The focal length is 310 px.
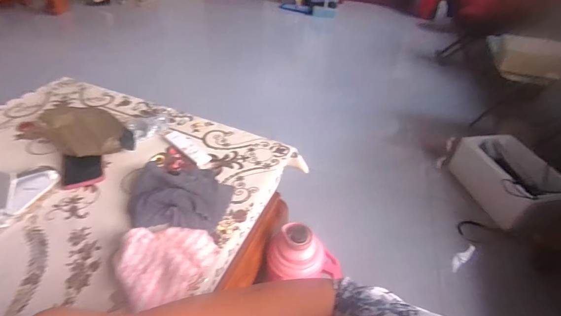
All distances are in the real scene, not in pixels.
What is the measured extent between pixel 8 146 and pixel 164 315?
0.712 m

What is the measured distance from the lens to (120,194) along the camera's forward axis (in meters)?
0.629

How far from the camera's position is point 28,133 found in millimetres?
759

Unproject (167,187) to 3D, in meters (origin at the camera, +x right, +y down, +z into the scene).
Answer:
(-0.219, 0.057, 0.600)

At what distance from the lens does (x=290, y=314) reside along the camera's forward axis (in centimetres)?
31.5

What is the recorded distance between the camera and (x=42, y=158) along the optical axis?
2.240 ft

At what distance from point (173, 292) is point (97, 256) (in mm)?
159

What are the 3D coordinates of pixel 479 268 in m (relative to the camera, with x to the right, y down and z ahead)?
(0.925, 0.513, 1.427)

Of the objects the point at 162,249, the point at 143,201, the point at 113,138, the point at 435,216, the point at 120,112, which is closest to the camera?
the point at 162,249

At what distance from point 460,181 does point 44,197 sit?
167.6 cm

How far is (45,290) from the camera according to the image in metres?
0.473

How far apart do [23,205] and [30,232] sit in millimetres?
73

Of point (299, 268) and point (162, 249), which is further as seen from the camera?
point (299, 268)

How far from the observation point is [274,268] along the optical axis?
77.0cm

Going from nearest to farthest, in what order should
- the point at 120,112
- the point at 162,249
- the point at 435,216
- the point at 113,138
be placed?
the point at 162,249
the point at 113,138
the point at 120,112
the point at 435,216

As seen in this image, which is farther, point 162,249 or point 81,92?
point 81,92

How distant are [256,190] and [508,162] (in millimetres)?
1331

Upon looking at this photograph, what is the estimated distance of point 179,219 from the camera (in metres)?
0.575

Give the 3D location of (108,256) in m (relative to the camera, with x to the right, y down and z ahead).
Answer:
(-0.293, 0.168, 0.523)

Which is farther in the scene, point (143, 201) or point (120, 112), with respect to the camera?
point (120, 112)

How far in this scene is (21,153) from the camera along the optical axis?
2.275 feet

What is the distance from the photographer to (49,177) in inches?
24.71

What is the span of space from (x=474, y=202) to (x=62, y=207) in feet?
5.369
